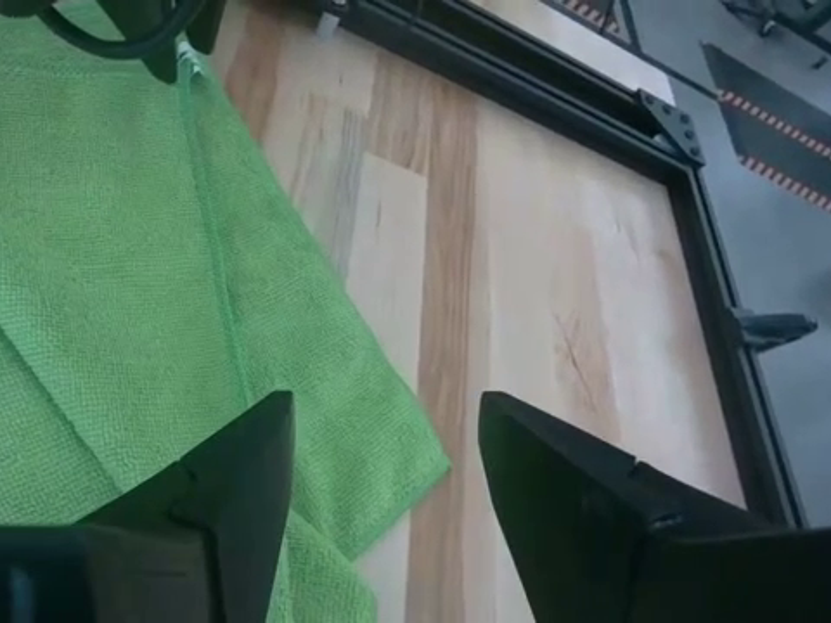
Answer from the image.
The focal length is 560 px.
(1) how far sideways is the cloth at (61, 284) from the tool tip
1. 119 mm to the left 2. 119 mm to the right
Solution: 1
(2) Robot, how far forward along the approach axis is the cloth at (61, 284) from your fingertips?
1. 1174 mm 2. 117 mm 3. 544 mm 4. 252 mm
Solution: 2
